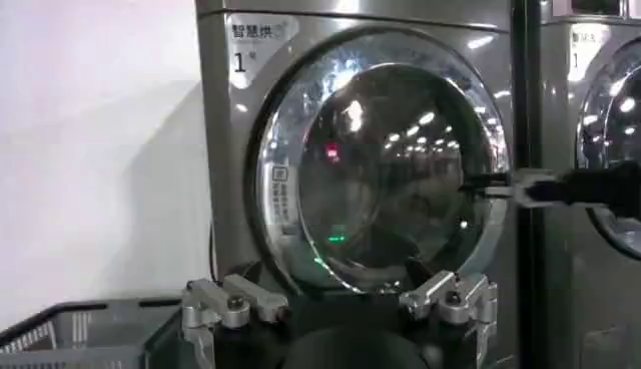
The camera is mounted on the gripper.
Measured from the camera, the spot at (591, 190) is 37.5 cm away.
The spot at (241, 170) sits 56.3 cm from the camera.
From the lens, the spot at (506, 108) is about 73.8 cm away.
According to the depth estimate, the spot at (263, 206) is 56.1 cm from the camera.
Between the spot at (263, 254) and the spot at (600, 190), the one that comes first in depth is the spot at (600, 190).
